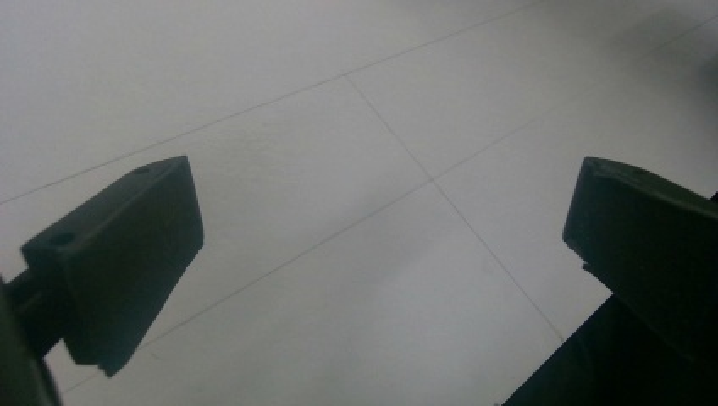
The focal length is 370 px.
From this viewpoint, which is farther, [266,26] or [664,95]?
[664,95]

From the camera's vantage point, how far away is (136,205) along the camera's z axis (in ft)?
0.215

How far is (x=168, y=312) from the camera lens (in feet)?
0.525

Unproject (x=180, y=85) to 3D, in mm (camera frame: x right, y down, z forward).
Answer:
(-106, -70, 217)

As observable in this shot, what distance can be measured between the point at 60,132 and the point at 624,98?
1.228ft

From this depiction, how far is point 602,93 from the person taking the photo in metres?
0.279

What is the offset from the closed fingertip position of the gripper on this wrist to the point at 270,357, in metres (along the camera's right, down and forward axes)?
(-0.043, 0.072, 0.051)

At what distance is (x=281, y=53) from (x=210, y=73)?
4.8cm

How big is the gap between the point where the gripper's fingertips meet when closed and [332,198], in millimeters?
94

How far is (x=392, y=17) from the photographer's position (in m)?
0.278

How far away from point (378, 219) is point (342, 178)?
0.031 metres

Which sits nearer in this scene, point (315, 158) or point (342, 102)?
point (315, 158)

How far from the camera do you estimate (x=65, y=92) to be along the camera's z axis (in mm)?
202

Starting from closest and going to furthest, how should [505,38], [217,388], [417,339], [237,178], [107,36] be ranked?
[217,388]
[417,339]
[237,178]
[107,36]
[505,38]

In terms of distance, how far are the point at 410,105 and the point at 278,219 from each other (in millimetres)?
116

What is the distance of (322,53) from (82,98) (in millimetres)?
144

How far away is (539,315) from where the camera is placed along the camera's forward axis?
18.9 cm

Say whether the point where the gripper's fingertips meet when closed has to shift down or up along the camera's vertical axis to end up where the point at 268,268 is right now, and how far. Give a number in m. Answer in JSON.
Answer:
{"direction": "down", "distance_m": 0.036}

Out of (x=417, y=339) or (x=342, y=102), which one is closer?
(x=417, y=339)

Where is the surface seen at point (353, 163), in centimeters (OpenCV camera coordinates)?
(-0.4, -2.3, 21.3)

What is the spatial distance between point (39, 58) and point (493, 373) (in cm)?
29.7

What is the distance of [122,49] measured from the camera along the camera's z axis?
0.222 meters

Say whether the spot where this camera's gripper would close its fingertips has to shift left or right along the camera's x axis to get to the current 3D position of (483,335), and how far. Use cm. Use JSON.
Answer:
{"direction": "right", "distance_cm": 5.6}

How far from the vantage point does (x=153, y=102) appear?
0.685 feet

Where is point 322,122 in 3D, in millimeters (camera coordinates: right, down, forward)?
(-22, -49, 222)

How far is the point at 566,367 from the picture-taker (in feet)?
0.587

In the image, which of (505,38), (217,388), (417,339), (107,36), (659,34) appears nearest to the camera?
(217,388)
